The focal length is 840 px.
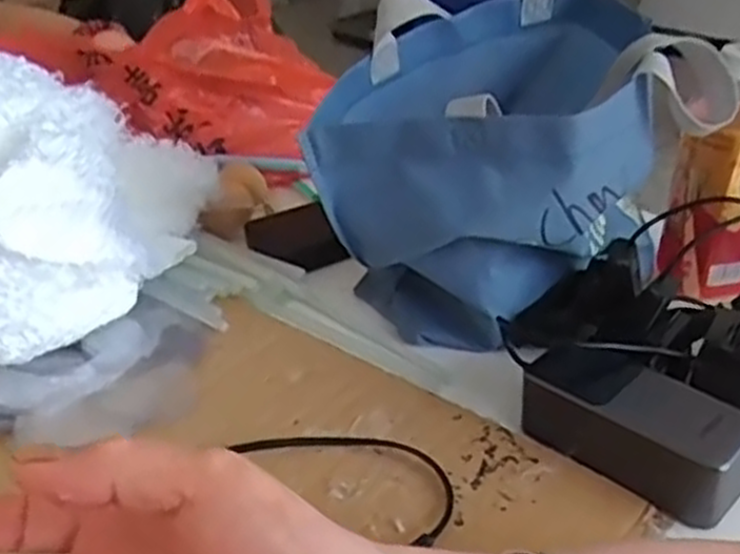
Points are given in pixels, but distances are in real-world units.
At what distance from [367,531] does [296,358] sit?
0.169 metres

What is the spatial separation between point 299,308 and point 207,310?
0.067 meters

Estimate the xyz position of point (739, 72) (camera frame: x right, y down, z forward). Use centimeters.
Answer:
(25.0, -14.0, 55.3)

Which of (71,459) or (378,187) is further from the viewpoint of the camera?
(378,187)

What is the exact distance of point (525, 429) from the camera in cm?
51.1

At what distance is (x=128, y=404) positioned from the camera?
56.9cm

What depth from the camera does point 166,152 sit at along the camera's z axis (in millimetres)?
692

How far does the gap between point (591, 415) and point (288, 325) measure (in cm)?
26.0

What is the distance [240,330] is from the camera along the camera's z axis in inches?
24.53

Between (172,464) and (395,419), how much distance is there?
30.0cm

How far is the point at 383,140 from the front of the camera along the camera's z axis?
1.658ft

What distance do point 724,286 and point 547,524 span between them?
272mm

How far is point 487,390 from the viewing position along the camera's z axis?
0.548m

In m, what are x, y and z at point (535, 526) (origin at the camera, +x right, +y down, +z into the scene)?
(0.090, 0.136, 0.447)

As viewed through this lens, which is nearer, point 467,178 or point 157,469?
point 157,469

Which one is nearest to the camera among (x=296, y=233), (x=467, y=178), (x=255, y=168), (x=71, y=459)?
(x=71, y=459)

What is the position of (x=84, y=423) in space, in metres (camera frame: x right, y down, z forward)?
(-0.180, 0.094, 0.553)

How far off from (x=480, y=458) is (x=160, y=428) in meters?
0.206

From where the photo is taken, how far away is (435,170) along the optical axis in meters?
0.508

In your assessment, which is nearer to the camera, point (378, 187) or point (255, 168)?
point (378, 187)

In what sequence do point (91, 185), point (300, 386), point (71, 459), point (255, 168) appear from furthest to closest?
point (255, 168) → point (91, 185) → point (300, 386) → point (71, 459)

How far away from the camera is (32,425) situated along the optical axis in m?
0.543

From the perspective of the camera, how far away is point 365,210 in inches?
21.32
